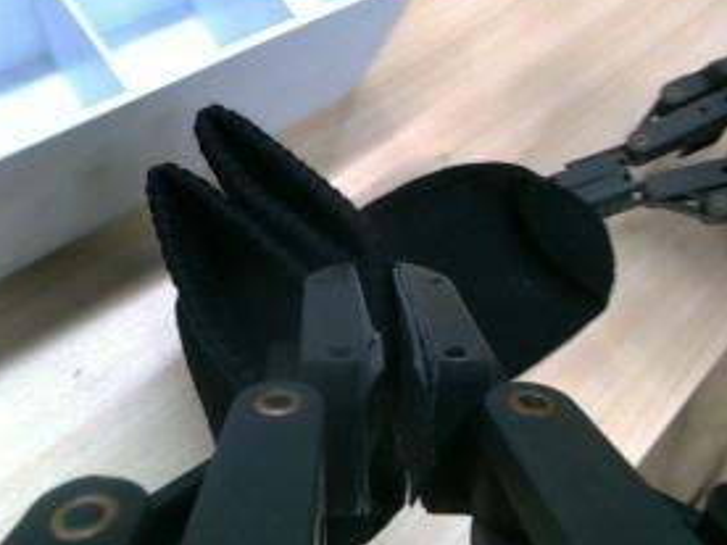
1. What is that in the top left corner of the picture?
A white box with compartments
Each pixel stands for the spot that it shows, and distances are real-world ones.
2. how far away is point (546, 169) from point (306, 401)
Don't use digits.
two hundred thirty-four millimetres
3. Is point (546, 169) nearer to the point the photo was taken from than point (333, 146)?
no
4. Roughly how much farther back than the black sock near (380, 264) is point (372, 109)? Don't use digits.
one hundred forty-six millimetres
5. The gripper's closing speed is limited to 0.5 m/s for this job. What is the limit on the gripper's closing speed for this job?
The gripper's closing speed is limited to 0.5 m/s.
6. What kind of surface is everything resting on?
Everything is on a light-coloured surface with a wood grain.
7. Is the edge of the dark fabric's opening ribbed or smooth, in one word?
Ribbed
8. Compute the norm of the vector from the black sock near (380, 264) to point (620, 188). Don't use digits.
one hundred forty-six millimetres
